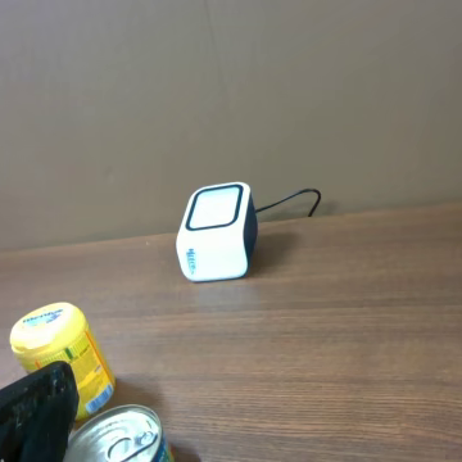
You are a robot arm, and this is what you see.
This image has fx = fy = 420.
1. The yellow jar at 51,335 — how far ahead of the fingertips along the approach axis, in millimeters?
193mm
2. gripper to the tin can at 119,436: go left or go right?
left
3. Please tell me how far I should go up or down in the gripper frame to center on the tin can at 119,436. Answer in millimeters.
185mm down
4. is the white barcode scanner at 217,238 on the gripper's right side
no
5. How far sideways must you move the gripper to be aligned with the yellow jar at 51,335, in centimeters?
18.2cm to the left
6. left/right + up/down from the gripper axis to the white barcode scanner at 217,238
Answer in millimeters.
76mm to the left and 151mm down
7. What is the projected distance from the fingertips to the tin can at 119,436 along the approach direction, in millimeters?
134mm
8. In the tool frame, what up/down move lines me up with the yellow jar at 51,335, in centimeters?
14.4cm down
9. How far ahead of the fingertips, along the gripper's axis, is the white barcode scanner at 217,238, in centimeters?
38.9cm
